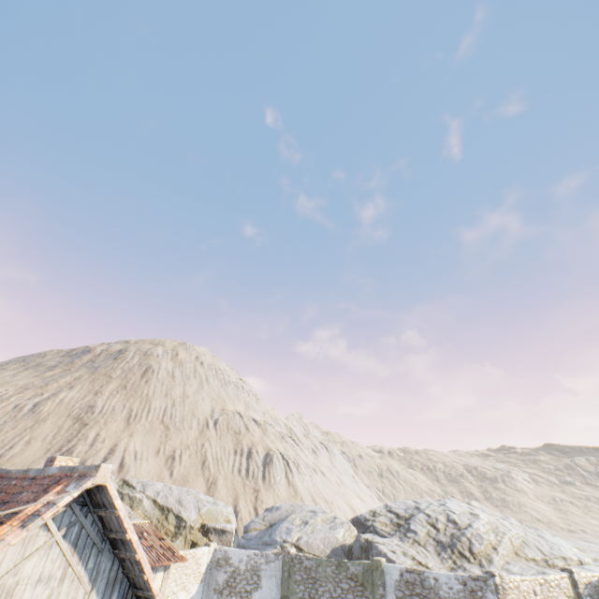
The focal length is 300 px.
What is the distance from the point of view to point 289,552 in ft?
66.0

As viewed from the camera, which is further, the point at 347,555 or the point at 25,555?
the point at 347,555

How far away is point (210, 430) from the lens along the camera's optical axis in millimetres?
58000

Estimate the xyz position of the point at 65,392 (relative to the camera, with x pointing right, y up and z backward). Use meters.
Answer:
(-44.08, -17.51, -56.31)

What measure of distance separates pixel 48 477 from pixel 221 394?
7564 centimetres

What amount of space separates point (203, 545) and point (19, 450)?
36.6 metres

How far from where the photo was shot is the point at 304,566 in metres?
19.3

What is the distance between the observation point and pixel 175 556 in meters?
15.7

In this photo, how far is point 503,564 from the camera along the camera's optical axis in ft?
66.9

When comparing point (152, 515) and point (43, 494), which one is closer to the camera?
point (43, 494)

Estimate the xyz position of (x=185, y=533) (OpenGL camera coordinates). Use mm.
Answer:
(-8668, -17799, -22828)

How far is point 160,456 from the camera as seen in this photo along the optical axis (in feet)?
155

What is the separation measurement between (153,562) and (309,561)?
1002 cm

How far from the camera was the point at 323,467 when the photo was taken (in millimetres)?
67500

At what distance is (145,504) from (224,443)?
108ft

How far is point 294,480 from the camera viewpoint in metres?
49.7

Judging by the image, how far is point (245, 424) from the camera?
64312mm

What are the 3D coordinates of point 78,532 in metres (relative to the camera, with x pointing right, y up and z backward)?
(-4.21, -4.43, -5.70)

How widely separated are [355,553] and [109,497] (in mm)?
21838

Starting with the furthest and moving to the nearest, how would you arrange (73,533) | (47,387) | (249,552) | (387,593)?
(47,387) → (249,552) → (387,593) → (73,533)

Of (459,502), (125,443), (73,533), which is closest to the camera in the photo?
(73,533)

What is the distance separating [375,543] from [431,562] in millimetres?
3866

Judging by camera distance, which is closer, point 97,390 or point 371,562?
point 371,562
